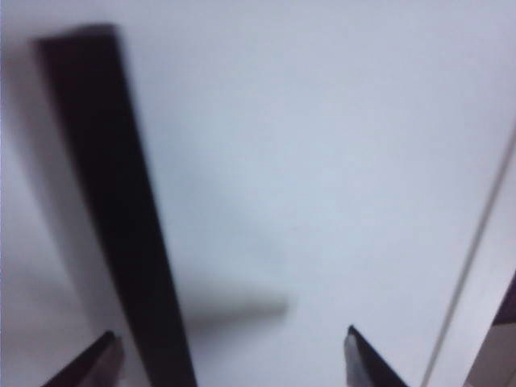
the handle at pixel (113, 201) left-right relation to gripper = Left.
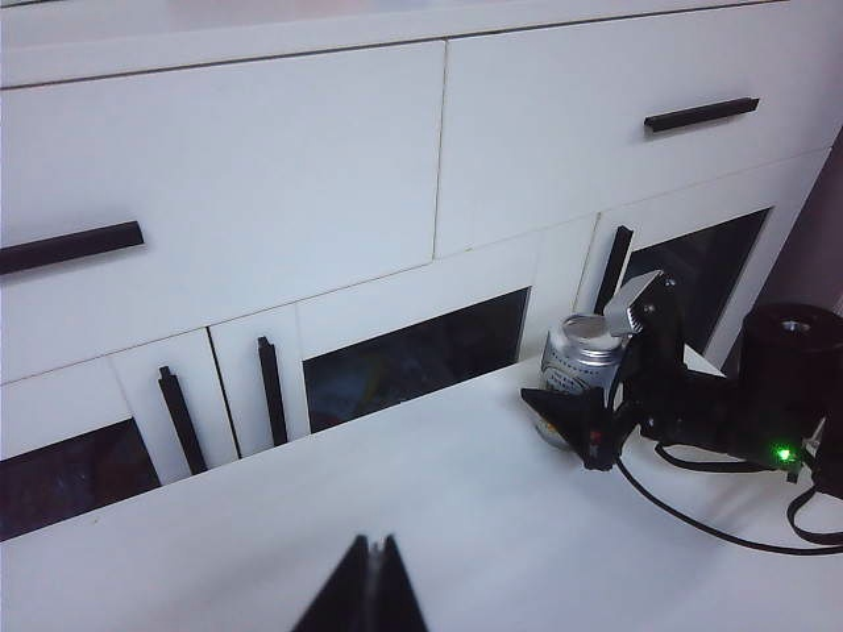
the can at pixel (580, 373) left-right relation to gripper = Right.
